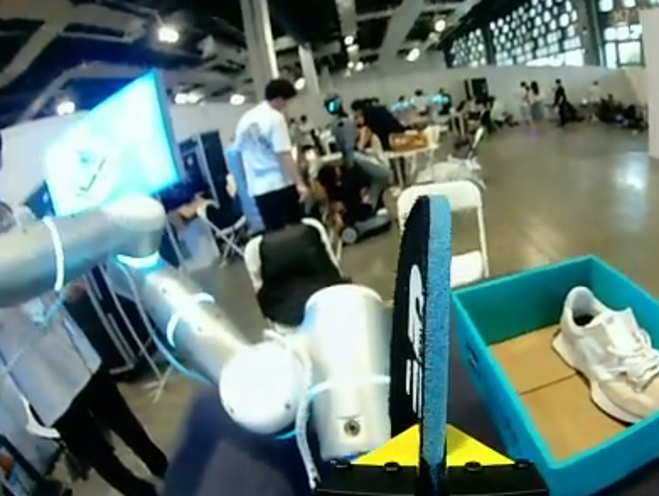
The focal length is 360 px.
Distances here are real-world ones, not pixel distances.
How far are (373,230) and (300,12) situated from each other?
5.584 m

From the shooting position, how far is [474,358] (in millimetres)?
490

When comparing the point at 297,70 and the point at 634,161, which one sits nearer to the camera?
the point at 634,161

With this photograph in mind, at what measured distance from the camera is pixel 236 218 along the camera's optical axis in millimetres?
4348

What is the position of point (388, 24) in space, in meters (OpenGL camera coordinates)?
(0.916, 5.082, -6.852)

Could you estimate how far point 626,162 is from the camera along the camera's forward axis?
12.361 ft

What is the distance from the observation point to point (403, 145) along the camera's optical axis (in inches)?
160.85

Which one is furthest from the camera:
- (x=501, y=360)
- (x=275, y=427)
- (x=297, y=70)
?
(x=297, y=70)

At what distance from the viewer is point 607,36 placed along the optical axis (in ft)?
14.603

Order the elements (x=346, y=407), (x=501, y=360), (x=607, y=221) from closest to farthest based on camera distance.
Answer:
(x=346, y=407) → (x=501, y=360) → (x=607, y=221)

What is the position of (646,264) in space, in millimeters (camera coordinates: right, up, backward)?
(2153, -37, -1732)

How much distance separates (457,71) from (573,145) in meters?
3.121

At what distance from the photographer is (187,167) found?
4.788 metres

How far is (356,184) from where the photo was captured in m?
3.572

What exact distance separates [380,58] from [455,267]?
277.00 inches

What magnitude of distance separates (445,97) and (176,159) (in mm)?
6372

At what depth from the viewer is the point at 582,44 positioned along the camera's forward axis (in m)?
4.944

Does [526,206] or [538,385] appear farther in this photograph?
[526,206]

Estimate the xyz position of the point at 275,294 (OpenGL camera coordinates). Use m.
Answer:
(-0.250, -0.202, -1.602)

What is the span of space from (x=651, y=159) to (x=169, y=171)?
6.189 metres

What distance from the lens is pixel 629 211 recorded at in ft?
8.178

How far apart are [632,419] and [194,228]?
4.591 m

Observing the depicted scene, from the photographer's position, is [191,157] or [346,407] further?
[191,157]
